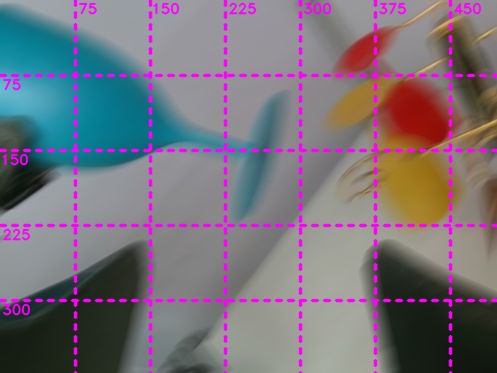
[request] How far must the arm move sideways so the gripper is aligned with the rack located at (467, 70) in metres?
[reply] 0.174 m to the right.
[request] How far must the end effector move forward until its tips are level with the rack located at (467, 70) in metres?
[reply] 0.215 m.
